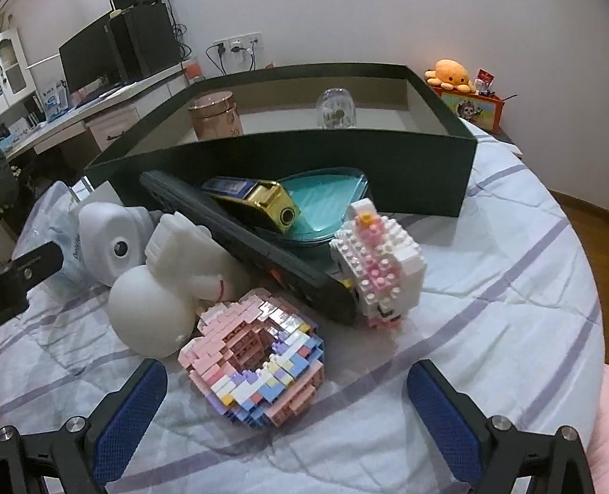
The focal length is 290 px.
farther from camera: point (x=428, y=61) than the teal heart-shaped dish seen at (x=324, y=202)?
yes

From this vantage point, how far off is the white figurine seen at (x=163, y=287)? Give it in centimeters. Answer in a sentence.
The distance between the lens and the white figurine seen at (x=163, y=287) is 11.5 centimeters.

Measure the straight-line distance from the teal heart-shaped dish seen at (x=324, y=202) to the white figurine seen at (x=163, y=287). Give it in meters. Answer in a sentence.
The white figurine seen at (x=163, y=287) lies at a distance from the teal heart-shaped dish seen at (x=324, y=202) of about 0.084 meters.

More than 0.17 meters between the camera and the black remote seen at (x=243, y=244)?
no

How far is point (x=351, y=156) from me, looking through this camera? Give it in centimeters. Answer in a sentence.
From the lens, point (x=351, y=156) is about 15.9 centimeters away.

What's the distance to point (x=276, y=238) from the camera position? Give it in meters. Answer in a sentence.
The range from the camera to point (x=276, y=238) is 0.131 meters.

